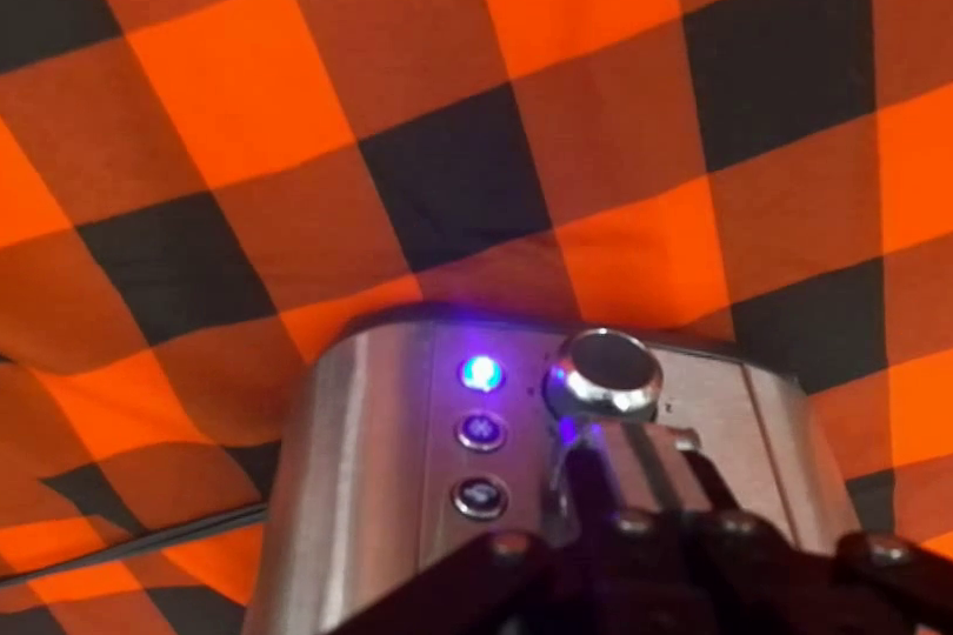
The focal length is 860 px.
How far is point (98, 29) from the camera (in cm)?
19.7
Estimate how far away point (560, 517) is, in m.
0.173
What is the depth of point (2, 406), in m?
0.255
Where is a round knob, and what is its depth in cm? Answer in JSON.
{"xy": [602, 382], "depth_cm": 18.4}
